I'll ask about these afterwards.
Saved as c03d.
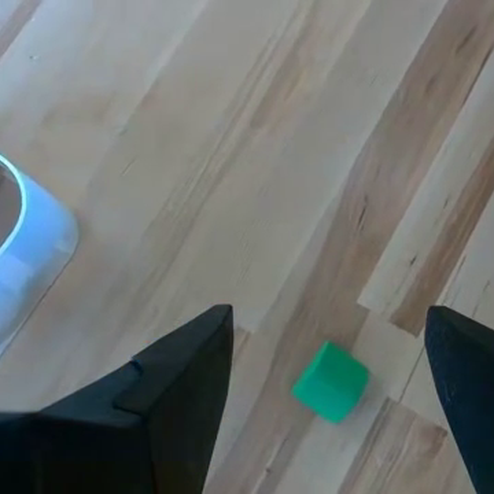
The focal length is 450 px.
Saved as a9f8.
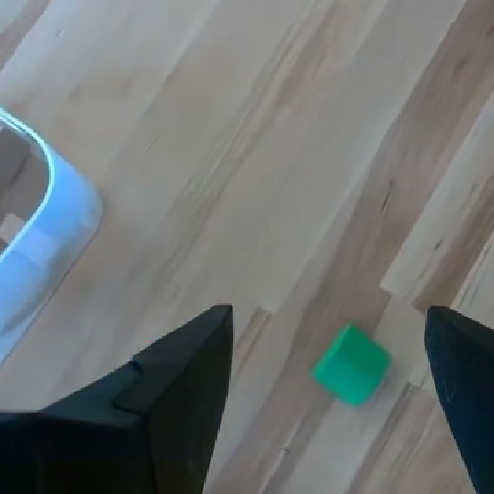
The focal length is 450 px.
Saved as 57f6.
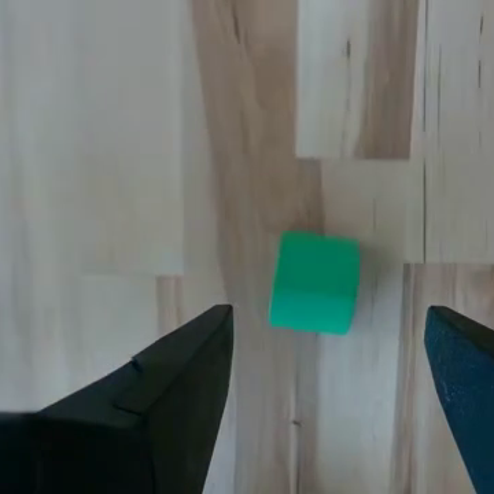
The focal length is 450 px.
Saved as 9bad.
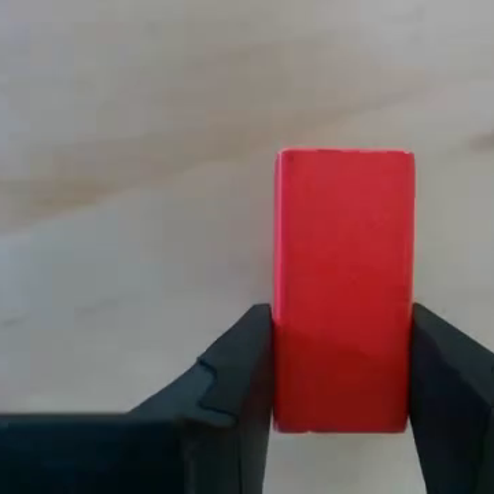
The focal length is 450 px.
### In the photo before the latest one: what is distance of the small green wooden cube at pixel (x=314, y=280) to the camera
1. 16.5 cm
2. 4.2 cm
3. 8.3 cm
1. 16.5 cm

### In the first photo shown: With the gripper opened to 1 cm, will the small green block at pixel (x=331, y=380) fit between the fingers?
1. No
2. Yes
1. No

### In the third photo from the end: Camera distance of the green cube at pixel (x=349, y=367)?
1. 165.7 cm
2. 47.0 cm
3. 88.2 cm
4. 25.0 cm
4. 25.0 cm

